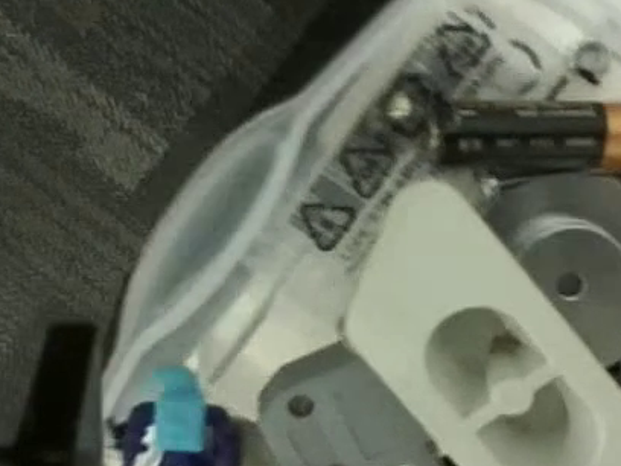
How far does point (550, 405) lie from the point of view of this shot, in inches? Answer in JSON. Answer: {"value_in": 9.1}
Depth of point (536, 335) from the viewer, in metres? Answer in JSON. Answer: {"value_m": 0.221}
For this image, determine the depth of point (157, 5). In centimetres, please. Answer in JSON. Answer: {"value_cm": 110.8}
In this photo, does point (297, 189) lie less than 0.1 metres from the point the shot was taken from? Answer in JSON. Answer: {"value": false}
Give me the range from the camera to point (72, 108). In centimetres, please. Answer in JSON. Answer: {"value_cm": 112.8}
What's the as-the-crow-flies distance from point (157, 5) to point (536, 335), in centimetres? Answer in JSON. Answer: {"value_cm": 94.1}
